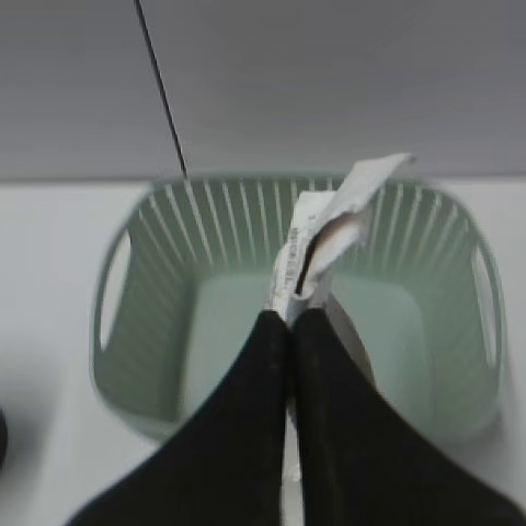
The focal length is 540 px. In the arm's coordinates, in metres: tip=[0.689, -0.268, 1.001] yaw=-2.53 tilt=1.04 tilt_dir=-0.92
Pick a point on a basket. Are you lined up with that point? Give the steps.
Basket: at (145, 372)
Spot straight below the gripper: (320, 512)
Offset right in the image ≈ -0.093 m
Offset up in the image ≈ 0.066 m
Image right, in the arm's axes = (cos(yaw), sin(yaw)) = (cos(-2.53), sin(-2.53)) = (-0.819, -0.574)
Image up, in the arm's axes = (-sin(yaw), cos(yaw)) = (0.574, -0.819)
Move = offset right * image right + offset up * image up = -0.093 * (-0.819, -0.574) + 0.066 * (0.574, -0.819) = (0.114, -0.001) m
Target = tip + move = (0.689, -0.268) + (0.114, -0.001) = (0.803, -0.269) m
Length of the move = sqrt(0.114^2 + (-0.001)^2) = 0.114 m
Lined up (within 0.02 m)? 0.114 >= 0.02, so no
